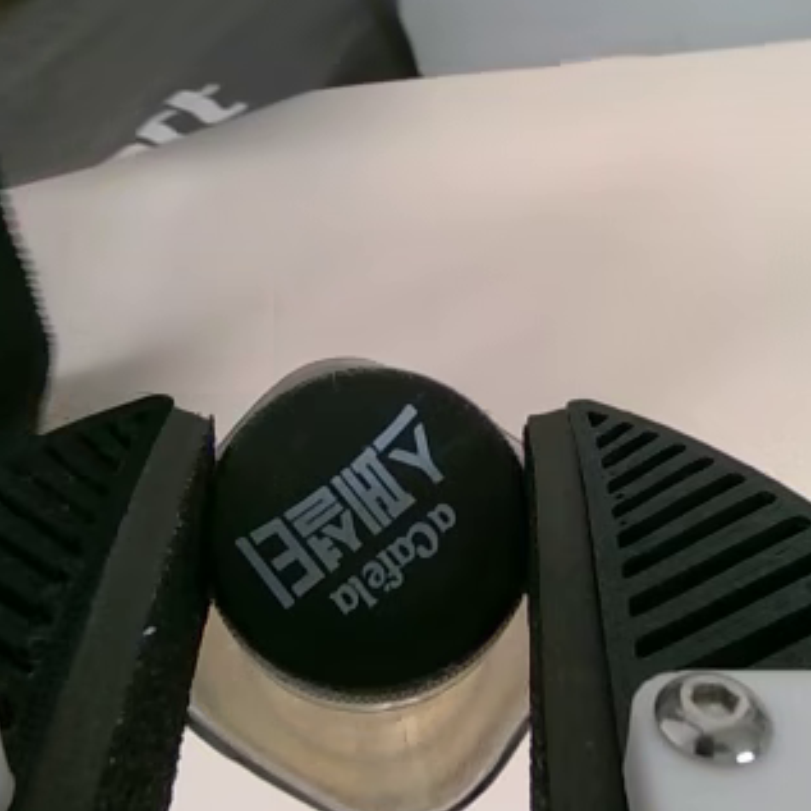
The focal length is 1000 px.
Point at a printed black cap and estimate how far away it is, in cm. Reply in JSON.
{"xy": [367, 505], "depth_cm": 11.3}
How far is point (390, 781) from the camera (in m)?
0.130
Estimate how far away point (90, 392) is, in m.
0.343
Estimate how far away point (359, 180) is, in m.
0.392
